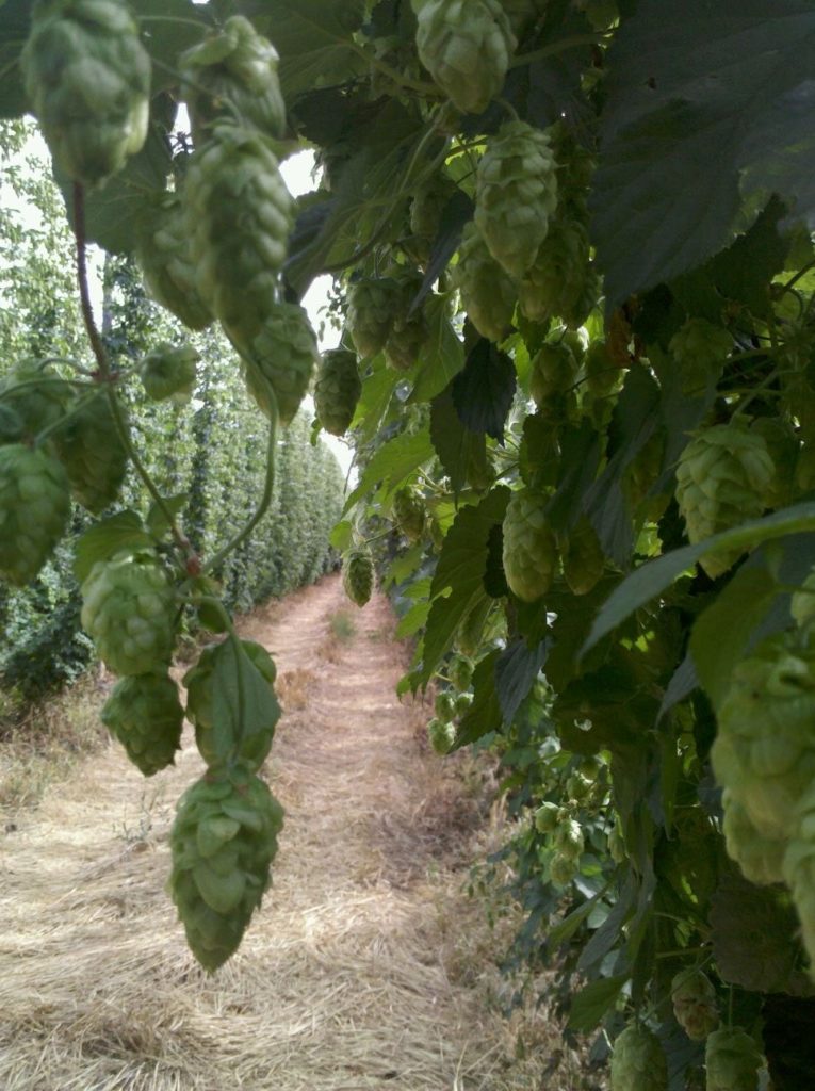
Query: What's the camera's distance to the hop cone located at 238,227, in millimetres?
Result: 289 mm
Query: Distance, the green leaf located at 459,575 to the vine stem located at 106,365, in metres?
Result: 0.300 m
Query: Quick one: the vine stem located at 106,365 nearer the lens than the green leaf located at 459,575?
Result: yes
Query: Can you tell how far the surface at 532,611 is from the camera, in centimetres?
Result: 56.7 cm
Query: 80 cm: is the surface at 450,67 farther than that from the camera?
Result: no
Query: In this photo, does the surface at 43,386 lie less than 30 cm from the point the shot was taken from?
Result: no
